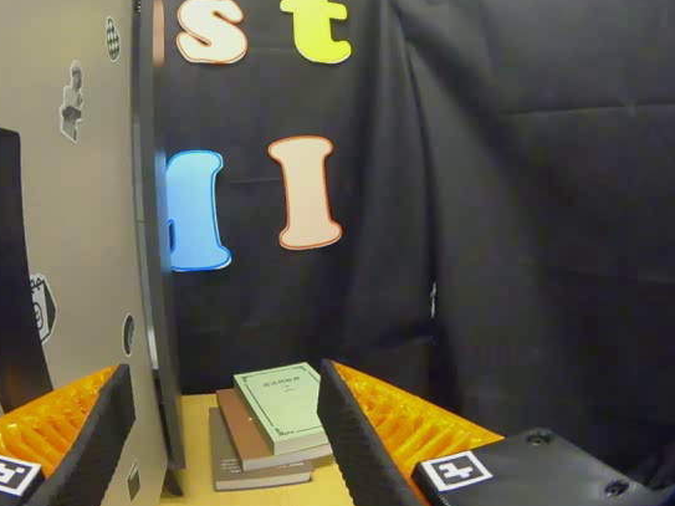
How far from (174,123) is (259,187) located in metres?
0.243

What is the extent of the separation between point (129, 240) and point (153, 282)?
60 mm

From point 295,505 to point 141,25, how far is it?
2.526ft

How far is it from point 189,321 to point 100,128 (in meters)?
0.618

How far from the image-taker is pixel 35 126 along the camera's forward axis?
0.171m

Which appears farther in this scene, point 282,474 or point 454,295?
point 454,295

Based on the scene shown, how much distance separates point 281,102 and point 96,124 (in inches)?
26.29

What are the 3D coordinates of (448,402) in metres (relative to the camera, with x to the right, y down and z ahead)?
(0.310, 0.435, 0.952)

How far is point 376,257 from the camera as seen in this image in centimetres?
100.3

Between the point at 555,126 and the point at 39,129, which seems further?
the point at 555,126

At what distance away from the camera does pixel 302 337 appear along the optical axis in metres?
0.963

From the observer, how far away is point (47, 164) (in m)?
0.191

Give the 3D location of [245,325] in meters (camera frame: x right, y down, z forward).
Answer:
(-0.201, 0.189, 0.880)

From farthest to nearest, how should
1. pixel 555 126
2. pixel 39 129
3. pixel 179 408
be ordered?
pixel 555 126, pixel 179 408, pixel 39 129

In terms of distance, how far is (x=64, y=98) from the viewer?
0.201 metres

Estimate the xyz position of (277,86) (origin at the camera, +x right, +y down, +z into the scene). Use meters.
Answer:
(-0.123, -0.440, 0.852)

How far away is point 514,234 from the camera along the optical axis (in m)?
0.837

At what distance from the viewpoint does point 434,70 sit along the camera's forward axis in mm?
911

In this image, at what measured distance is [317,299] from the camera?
96.5 centimetres

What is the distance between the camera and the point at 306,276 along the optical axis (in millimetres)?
942

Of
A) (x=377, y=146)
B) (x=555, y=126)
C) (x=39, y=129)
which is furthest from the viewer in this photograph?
(x=377, y=146)

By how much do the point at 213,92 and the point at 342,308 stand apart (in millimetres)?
664

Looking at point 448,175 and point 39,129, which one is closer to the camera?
point 39,129
